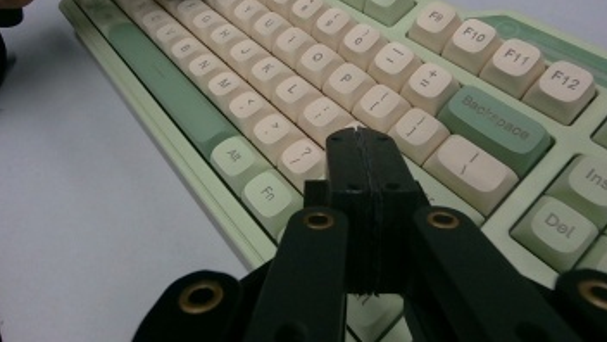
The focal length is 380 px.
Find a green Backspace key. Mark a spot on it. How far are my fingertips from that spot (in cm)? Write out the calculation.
Where the fingertips would meet: pixel (353, 156), depth ~ 11.2 cm
Green Backspace key: pixel (492, 130), depth ~ 13.0 cm
Ahead = object depth - fingertip depth = 13.0 - 11.2 = 1.8 cm
Right of the fingertips ~ 5.0 cm
Down from the fingertips ~ -0.8 cm
Distance = sqrt(ahead**2 + right**2 + down**2) = sqrt(1.8**2 + 5.0**2 + (-0.8)**2) = 5.4 cm
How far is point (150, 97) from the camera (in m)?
0.185
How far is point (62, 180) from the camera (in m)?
0.195
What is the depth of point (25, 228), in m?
0.182
